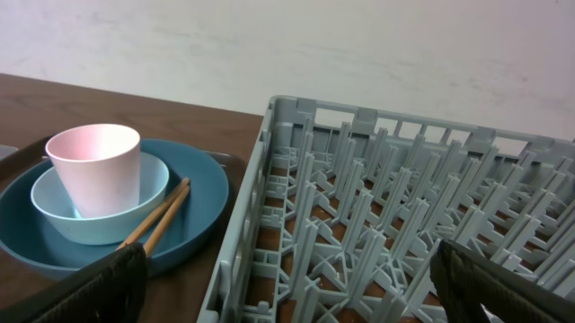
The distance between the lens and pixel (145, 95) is 0.63 m.
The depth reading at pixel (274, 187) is 0.39 m.
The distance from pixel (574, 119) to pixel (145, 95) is 0.88 m.
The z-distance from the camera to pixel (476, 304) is 0.07 m.
